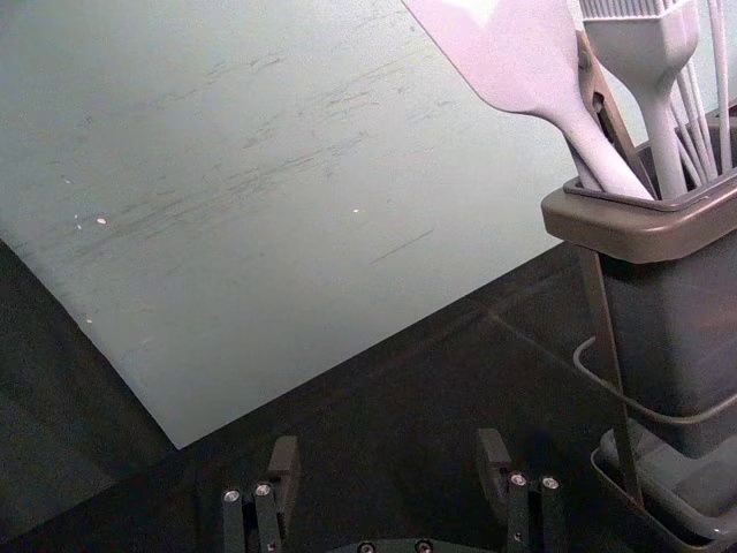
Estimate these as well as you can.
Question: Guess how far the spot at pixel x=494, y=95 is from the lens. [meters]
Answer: 0.161

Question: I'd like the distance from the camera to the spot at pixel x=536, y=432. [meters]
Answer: 0.294

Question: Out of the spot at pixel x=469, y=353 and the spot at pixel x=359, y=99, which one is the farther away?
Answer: spot at pixel x=359, y=99

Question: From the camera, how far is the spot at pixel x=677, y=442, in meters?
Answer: 0.189

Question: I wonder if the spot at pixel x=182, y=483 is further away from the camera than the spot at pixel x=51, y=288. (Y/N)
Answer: N

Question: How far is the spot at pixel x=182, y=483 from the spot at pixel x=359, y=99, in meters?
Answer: 0.522

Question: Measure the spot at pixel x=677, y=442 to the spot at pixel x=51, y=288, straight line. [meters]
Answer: 0.685

